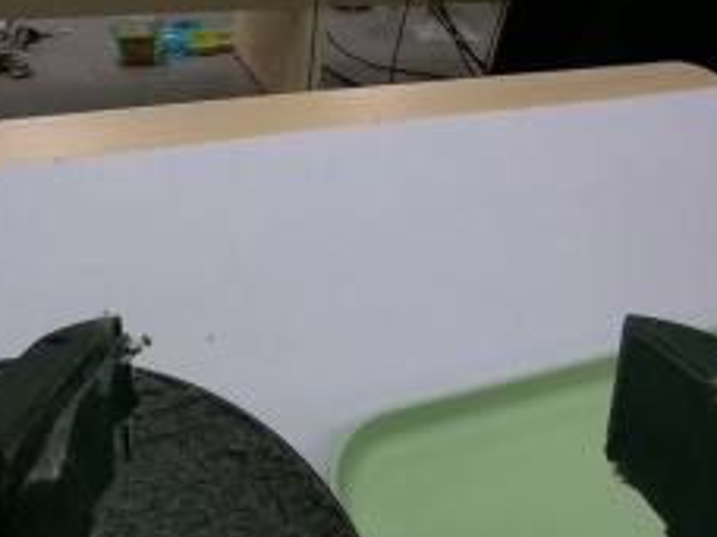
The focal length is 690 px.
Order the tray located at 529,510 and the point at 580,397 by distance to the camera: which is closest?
The tray located at 529,510.
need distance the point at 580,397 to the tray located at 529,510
0.063 m.
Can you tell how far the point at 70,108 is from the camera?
1.933 m.
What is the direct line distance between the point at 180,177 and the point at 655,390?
0.332 m.
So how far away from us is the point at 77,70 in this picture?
2.115 m.
